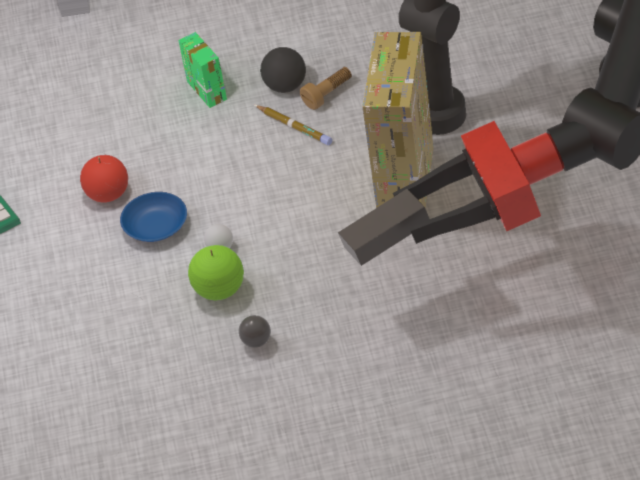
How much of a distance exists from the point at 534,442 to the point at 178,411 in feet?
1.519

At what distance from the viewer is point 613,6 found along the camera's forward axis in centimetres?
323.3

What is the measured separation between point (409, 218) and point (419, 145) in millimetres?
170

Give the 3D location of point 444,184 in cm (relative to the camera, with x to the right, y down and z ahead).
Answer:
(16.3, -7.3, 305.9)

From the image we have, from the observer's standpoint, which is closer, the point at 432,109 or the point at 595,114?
the point at 595,114

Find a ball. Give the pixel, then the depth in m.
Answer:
(254, 331), 3.047 m

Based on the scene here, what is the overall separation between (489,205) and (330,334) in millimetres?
283

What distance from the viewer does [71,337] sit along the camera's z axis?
3.126 meters

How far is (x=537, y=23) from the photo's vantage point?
344.9 cm

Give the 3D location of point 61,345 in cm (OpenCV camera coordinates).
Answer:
(-34.5, 14.1, 311.9)

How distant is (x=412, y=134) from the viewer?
307.5 centimetres

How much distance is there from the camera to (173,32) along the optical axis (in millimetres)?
3528

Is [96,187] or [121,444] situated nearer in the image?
[121,444]

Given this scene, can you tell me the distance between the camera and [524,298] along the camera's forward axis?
10.114ft

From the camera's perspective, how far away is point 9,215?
10.743 ft

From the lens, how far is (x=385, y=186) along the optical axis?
3154 mm

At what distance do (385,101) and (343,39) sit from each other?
44.2cm

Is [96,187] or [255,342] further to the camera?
[96,187]
